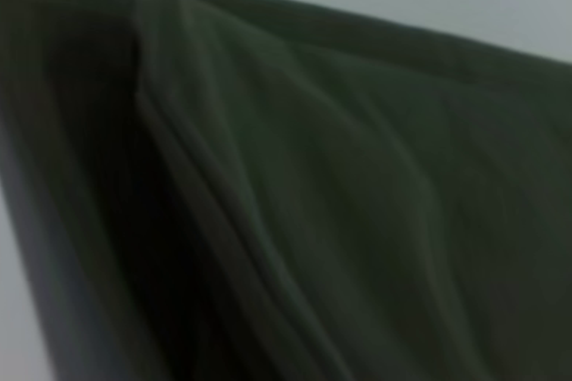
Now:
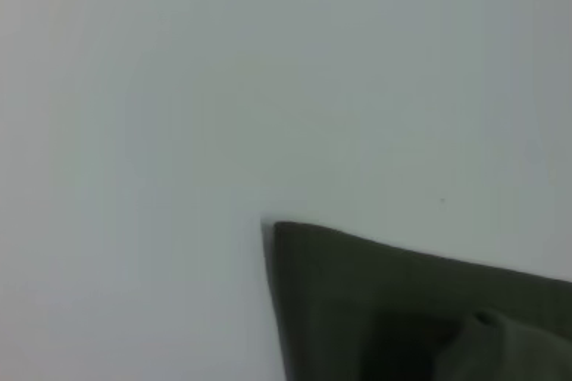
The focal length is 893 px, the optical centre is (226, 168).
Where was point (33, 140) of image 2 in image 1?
out of view
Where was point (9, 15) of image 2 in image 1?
out of view
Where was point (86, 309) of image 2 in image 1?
out of view
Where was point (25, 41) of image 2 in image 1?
out of view
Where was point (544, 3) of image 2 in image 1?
out of view
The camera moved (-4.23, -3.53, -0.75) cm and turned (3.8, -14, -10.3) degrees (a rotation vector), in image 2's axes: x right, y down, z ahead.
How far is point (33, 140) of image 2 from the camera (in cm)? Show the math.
Match in image 1: out of view, so can't triangulate
Estimated depth ≈ 21.5 cm
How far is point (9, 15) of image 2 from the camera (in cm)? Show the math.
Match in image 1: out of view, so can't triangulate
Estimated depth ≈ 22.4 cm
